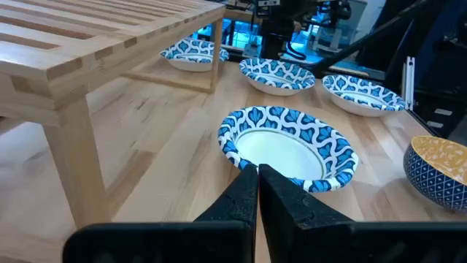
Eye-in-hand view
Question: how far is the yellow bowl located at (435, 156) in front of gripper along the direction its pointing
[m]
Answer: 0.231 m from the fingertips.

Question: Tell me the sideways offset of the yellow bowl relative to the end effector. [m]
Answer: Should be 0.297 m to the right.

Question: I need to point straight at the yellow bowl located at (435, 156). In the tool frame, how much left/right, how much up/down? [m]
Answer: It's 0.297 m to the right and 0.101 m down in the gripper's frame.

